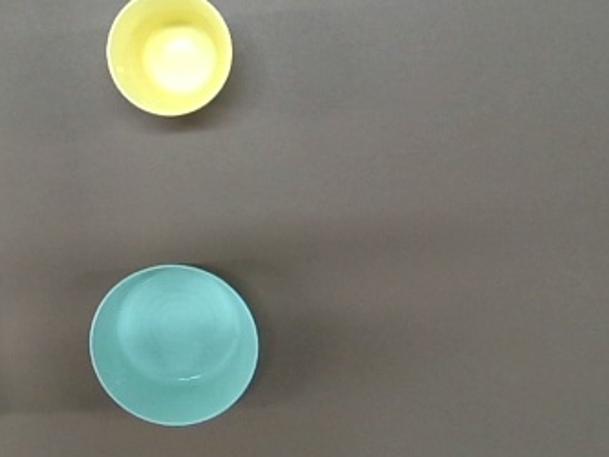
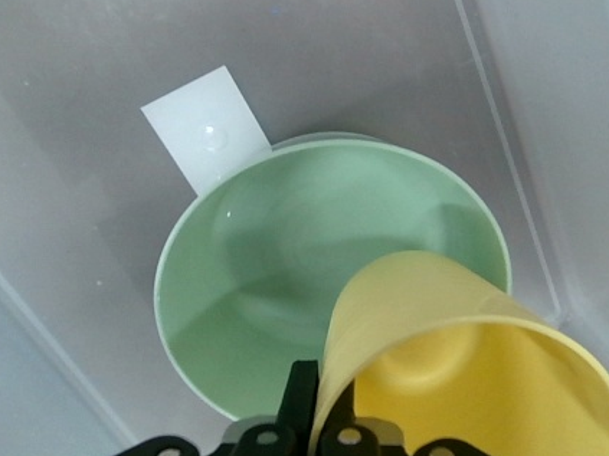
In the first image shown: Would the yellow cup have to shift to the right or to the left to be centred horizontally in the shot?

Right.

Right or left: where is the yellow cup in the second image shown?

Right.

